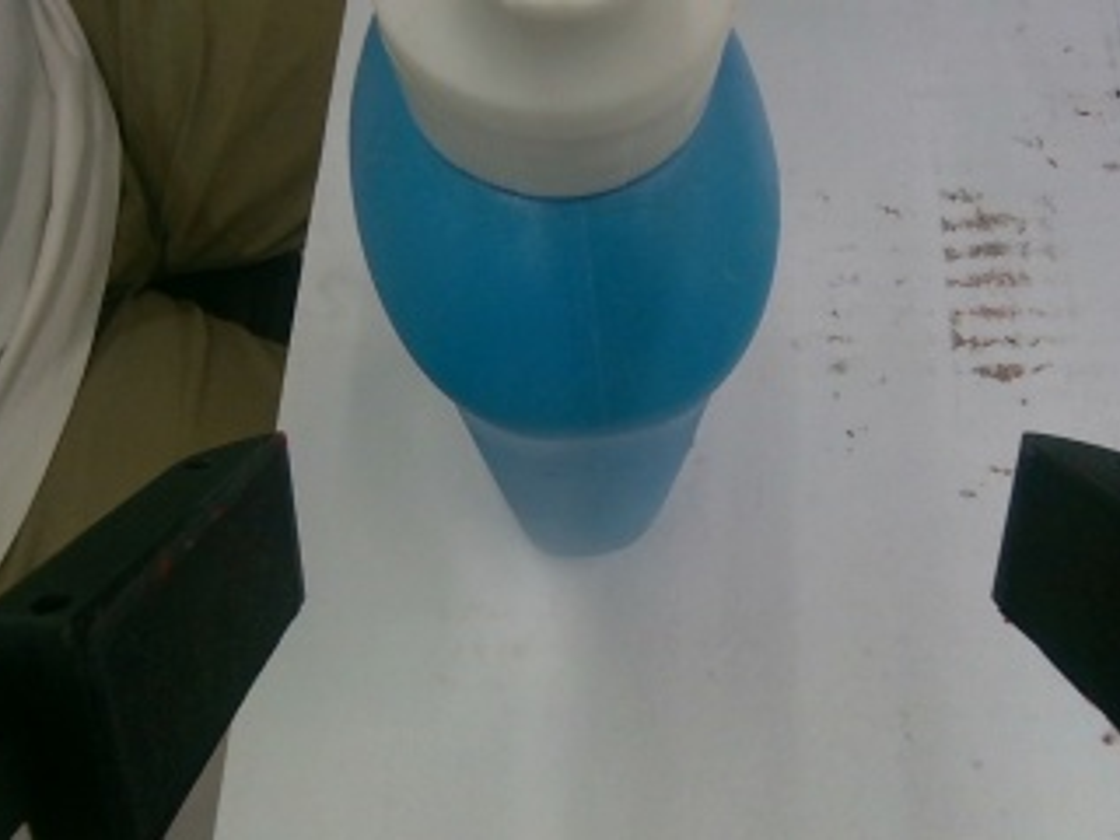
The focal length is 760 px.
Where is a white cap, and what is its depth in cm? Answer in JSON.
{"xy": [554, 85], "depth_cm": 6.0}
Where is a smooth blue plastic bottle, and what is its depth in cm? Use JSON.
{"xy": [575, 306], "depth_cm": 8.1}
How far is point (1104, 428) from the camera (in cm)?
25.0
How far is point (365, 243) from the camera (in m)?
0.090
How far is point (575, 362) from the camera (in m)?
0.084
